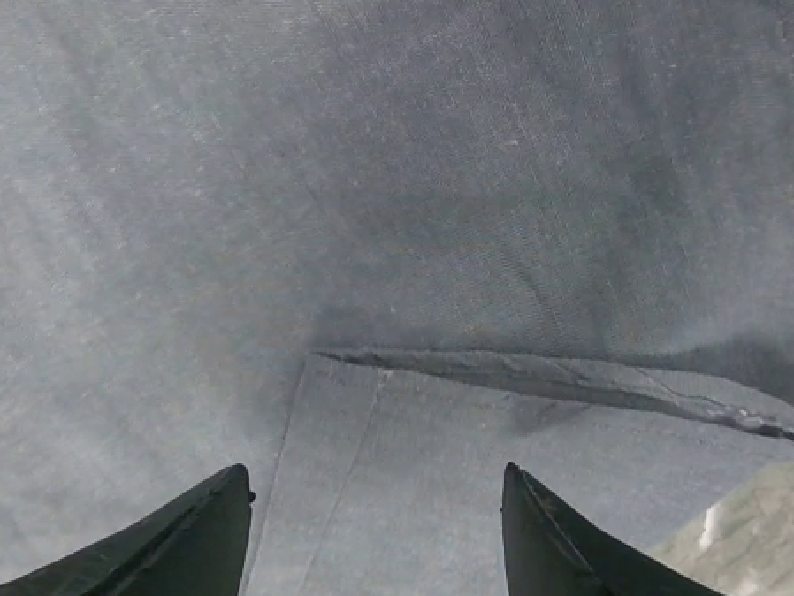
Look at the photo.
Looking at this photo, what's the depth of the grey cloth at pixel (110, 200)?
approx. 14.1 centimeters
My fingers vs the grey cloth at pixel (110, 200): how far apart, left to right?
5.4 centimeters left
